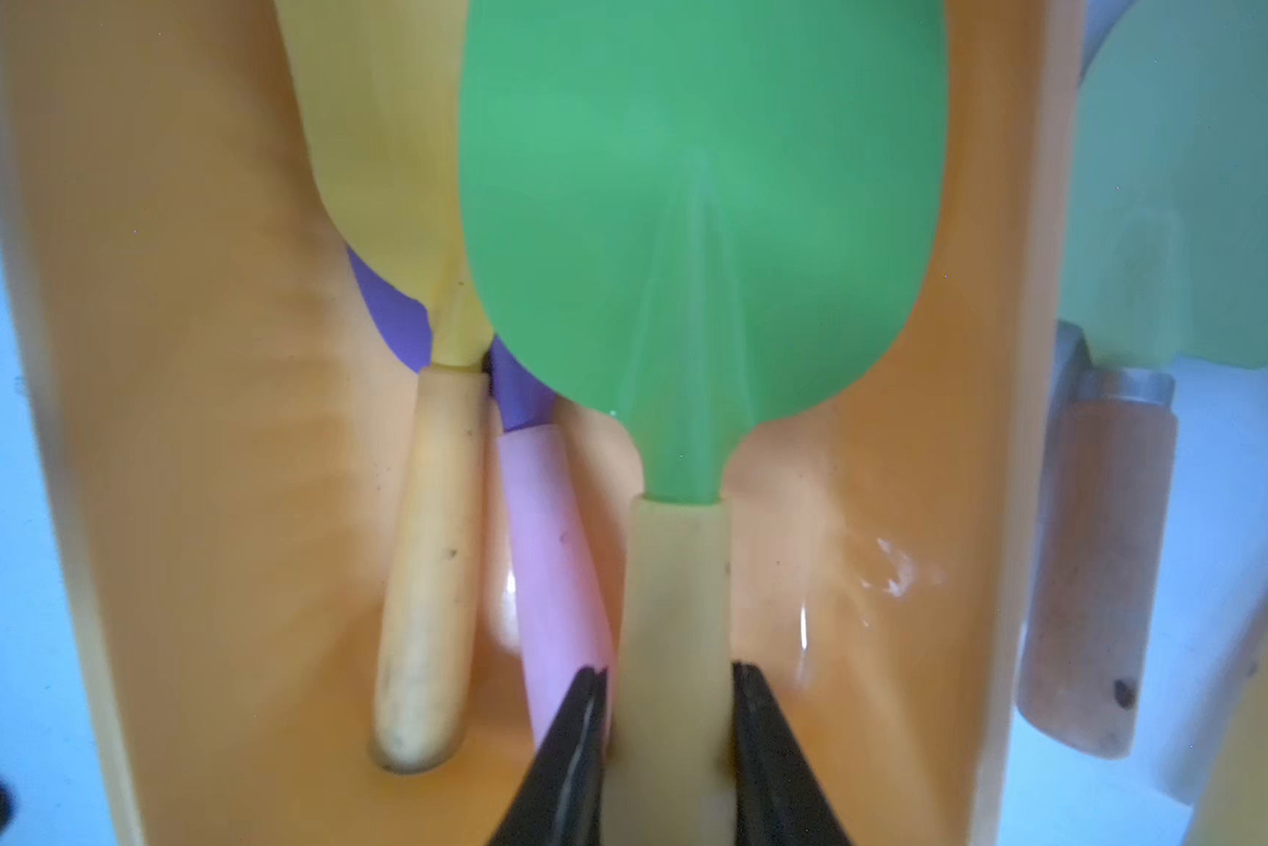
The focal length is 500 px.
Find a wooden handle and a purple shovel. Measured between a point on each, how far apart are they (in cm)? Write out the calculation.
Wooden handle: pixel (429, 608), depth ≈ 12.4 cm
Purple shovel: pixel (561, 621), depth ≈ 12.0 cm
Offset across the image ≈ 3.4 cm
Depth offset = 12.4 - 12.0 = 0.4 cm
Distance = √(offset across the image² + depth offset²) = √(3.4² + 0.4²) = 3.4 cm
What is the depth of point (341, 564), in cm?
13.9
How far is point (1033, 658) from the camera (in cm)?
12.7
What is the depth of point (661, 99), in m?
0.072
